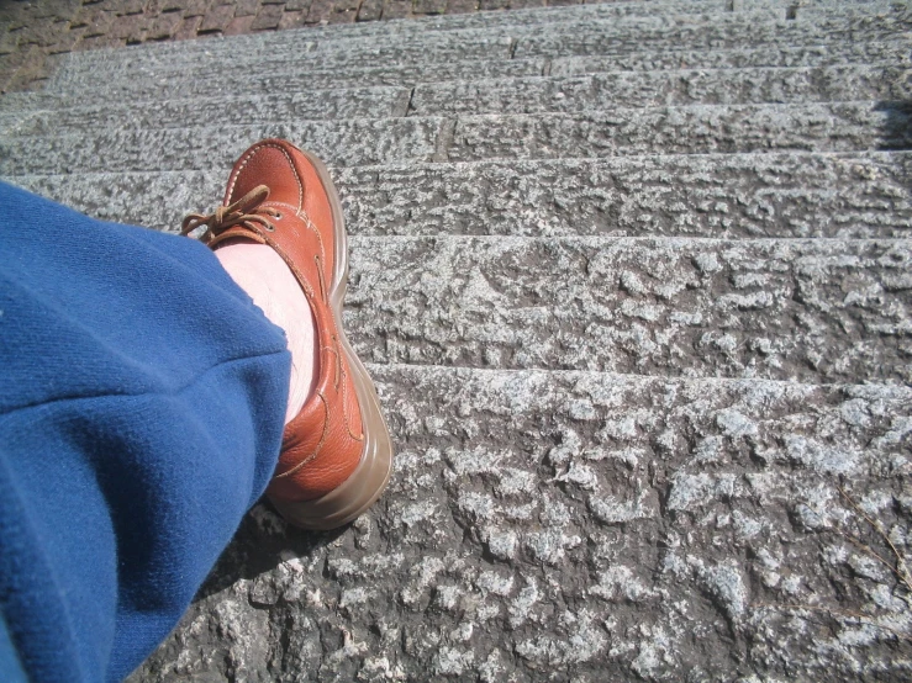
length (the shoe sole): 24.1 cm
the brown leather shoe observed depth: 67.7 cm
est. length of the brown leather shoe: 27.3 cm
